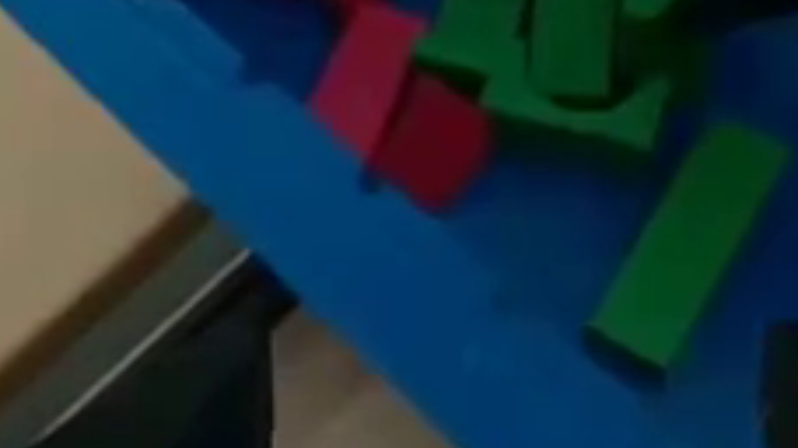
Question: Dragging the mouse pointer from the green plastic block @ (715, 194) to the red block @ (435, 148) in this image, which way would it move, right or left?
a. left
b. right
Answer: a.

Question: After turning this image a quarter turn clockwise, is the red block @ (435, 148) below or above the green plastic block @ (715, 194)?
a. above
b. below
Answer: a.

